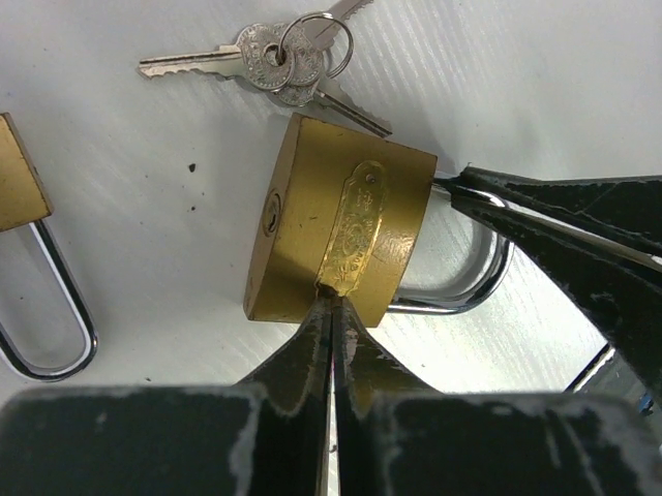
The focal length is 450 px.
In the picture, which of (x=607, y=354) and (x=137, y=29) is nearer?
(x=137, y=29)

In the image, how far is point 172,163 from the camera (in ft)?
0.434

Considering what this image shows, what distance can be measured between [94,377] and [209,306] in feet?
0.131

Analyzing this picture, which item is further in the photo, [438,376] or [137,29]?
[438,376]

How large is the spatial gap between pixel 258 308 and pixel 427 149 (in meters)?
0.086

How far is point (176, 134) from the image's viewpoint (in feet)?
0.429

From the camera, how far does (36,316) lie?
127 millimetres

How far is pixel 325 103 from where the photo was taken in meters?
0.146

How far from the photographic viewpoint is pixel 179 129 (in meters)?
0.131

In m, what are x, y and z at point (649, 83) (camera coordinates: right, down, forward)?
(0.153, -0.079, 0.211)

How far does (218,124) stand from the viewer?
13.5 cm

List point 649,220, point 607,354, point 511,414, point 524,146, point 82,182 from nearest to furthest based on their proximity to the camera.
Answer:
point 511,414 → point 649,220 → point 82,182 → point 524,146 → point 607,354

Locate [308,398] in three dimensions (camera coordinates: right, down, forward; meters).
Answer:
(-0.004, 0.024, 0.071)

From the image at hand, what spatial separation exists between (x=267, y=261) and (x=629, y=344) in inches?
3.74

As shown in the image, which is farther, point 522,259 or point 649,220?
point 522,259

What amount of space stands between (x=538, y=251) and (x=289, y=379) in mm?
86

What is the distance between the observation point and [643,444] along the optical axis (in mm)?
31

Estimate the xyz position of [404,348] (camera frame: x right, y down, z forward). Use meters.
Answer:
(0.031, 0.042, 0.186)

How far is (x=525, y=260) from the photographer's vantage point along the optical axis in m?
0.206

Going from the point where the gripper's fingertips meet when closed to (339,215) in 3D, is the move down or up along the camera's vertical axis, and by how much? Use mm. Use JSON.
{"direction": "up", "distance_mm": 29}

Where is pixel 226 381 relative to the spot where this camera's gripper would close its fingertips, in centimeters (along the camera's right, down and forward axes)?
(-3.7, 2.8, 0.7)

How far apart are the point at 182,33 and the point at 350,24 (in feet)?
0.173

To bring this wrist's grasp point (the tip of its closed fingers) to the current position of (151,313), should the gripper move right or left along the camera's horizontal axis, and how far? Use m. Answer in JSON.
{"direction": "left", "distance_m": 0.057}

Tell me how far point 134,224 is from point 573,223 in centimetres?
12.5

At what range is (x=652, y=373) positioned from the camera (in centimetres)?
8.8

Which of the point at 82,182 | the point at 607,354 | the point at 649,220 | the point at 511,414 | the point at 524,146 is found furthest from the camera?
the point at 607,354

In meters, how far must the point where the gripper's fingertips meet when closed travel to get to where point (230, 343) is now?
0.038
